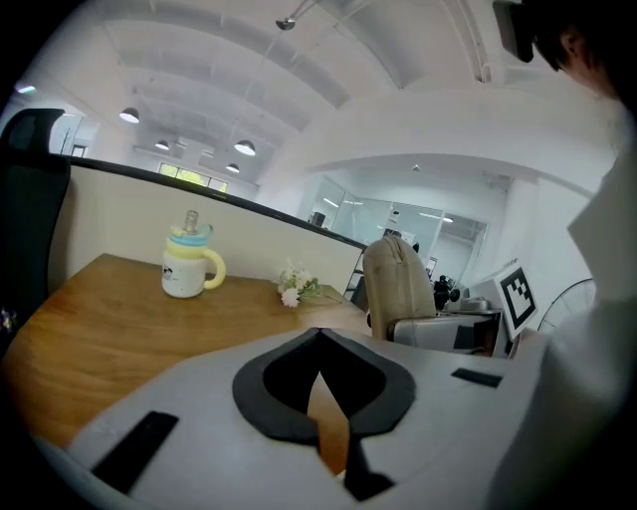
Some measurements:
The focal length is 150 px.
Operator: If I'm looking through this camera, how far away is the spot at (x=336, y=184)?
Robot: Around 3913 mm.
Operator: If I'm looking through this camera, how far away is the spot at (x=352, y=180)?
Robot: Around 3906 mm.
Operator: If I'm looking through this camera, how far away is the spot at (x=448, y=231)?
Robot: Around 3270 mm.
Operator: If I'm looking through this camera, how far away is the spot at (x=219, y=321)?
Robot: Around 297 mm.
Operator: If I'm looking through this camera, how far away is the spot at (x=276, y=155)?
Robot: Around 4505 mm.
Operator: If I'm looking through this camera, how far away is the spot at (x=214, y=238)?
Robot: Around 463 mm.
